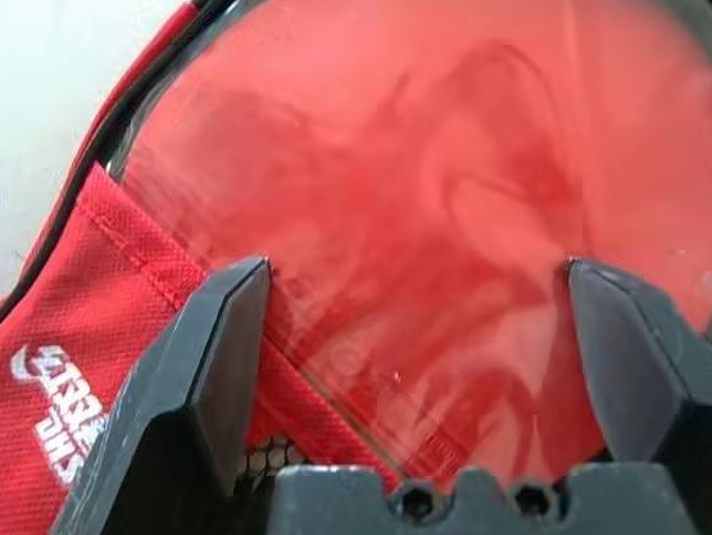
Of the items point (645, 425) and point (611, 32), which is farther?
point (611, 32)

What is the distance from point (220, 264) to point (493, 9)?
11.3 cm

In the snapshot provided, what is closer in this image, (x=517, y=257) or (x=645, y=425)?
(x=645, y=425)

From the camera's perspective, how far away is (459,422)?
121mm

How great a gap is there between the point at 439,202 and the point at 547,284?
0.118 feet

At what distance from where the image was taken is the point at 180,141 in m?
0.139

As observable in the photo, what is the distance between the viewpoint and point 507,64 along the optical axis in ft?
0.505

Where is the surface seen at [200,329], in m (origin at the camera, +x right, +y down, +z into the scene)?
(-0.028, 0.011, 0.091)

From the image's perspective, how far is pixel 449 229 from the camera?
0.136 m

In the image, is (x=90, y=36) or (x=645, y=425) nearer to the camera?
(x=645, y=425)

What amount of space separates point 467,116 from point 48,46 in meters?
0.138

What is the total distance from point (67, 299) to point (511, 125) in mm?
127

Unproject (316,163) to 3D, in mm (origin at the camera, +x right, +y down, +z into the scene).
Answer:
(-11, -28, 139)

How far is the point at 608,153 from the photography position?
0.145 m

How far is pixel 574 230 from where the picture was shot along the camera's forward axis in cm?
13.7

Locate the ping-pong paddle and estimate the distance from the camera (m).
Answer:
[480, 181], 0.142 m

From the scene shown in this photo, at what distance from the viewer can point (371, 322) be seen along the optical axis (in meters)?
0.129

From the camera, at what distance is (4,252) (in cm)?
14.0
